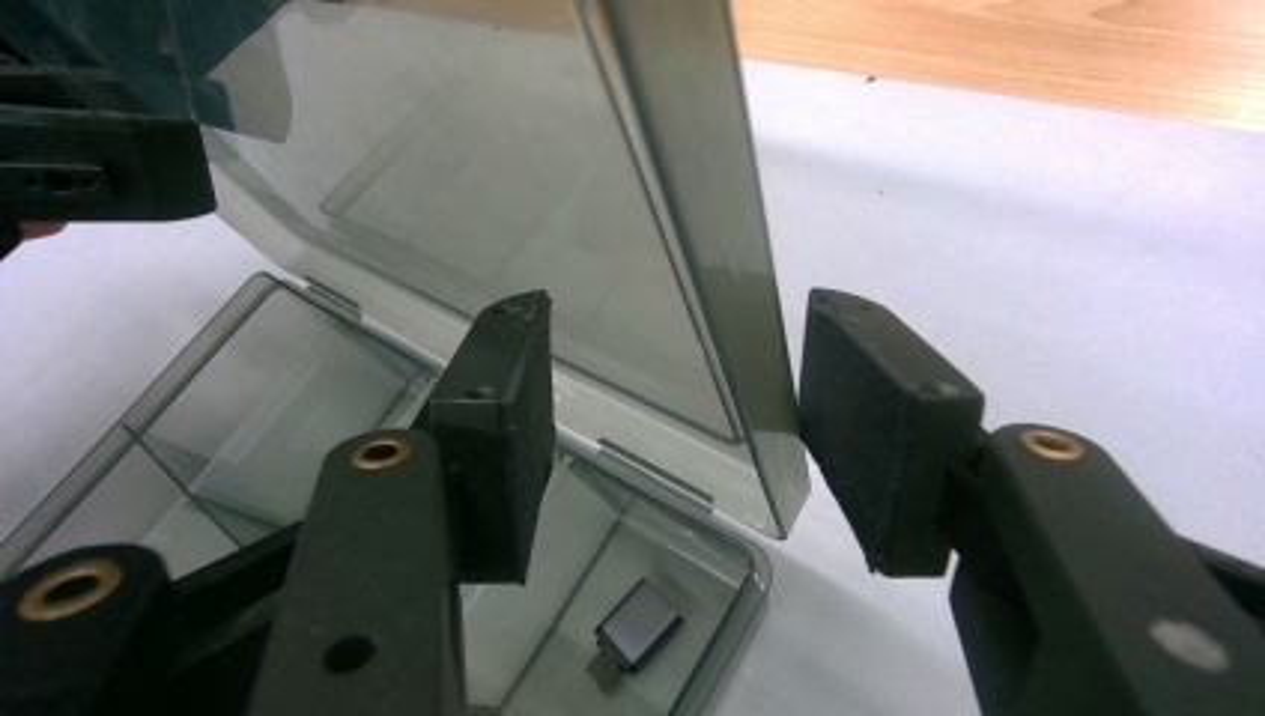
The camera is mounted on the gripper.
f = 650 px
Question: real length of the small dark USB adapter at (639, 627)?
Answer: About 2.7 centimeters.

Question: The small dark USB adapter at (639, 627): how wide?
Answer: About 1.4 centimeters.

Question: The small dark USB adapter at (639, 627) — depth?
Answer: About 15.9 centimeters.

